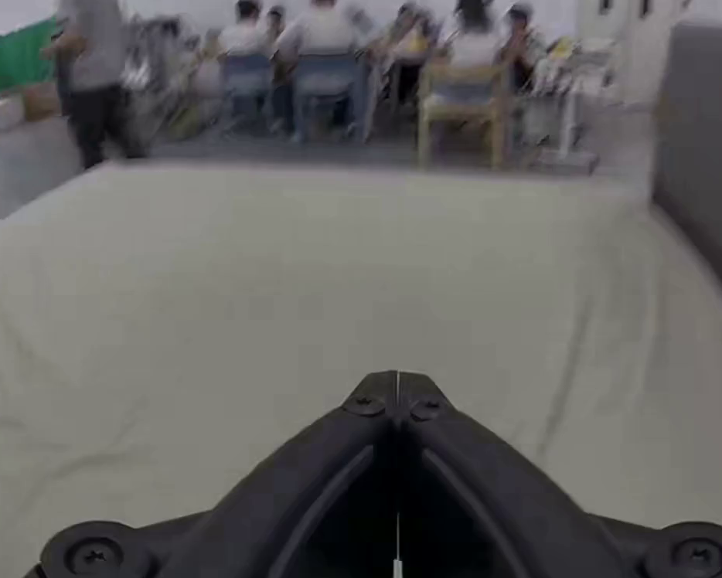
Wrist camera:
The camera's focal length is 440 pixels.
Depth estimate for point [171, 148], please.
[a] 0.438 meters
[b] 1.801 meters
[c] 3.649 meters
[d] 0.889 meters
[c]
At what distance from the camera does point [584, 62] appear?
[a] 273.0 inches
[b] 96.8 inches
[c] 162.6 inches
[b]
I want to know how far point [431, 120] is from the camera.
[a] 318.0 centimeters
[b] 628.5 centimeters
[a]
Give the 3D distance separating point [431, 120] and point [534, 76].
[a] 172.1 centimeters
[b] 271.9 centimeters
[a]
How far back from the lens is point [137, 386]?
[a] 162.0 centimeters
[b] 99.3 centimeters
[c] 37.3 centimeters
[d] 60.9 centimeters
[d]
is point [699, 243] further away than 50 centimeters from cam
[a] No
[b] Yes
[b]
